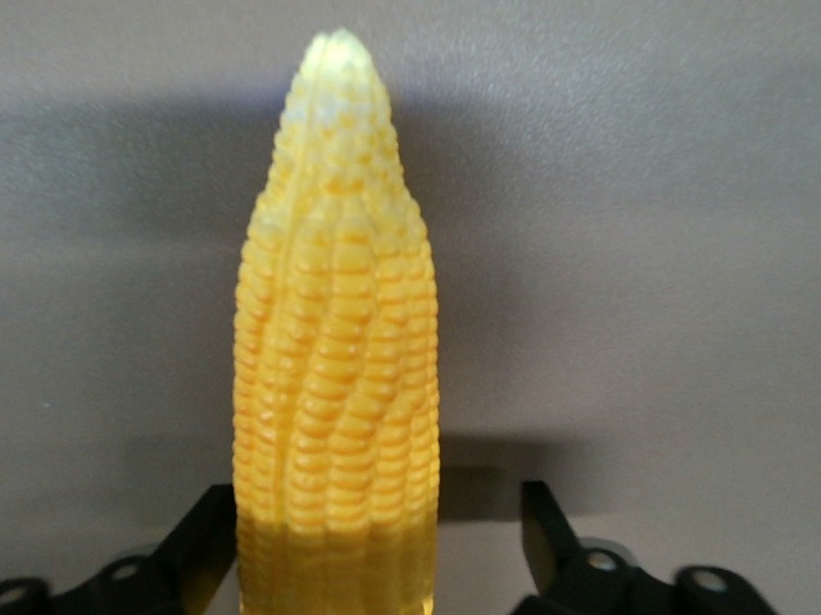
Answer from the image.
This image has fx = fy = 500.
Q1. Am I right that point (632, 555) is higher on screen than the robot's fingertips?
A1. no

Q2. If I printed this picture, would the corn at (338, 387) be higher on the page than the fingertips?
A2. yes

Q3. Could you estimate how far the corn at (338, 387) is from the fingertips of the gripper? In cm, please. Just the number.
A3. 8.1

